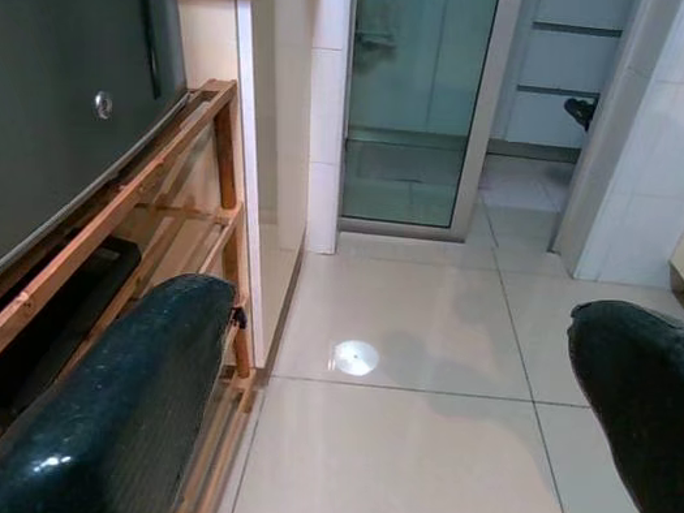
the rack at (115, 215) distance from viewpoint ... 427 millimetres
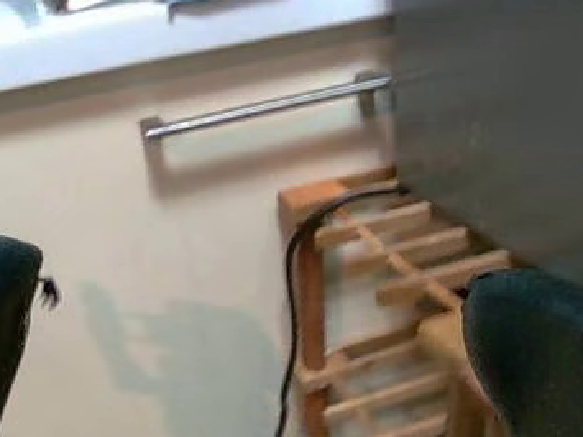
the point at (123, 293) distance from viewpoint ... 532 millimetres
